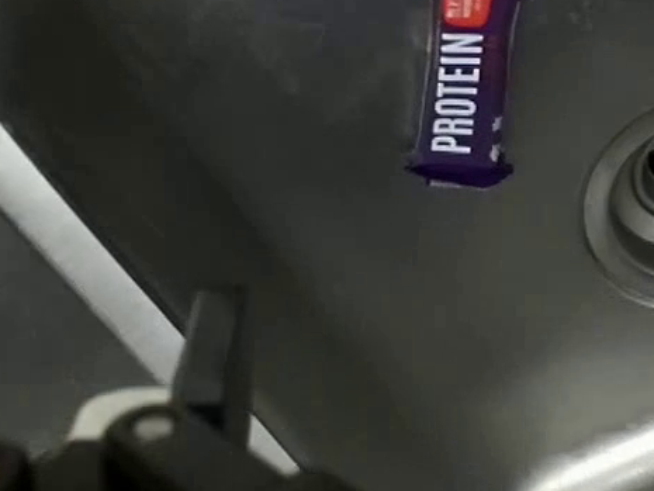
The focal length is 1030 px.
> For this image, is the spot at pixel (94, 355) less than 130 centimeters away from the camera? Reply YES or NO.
YES
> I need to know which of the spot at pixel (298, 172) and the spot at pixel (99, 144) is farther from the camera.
spot at pixel (298, 172)
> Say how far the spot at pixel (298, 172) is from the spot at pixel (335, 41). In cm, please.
6.4
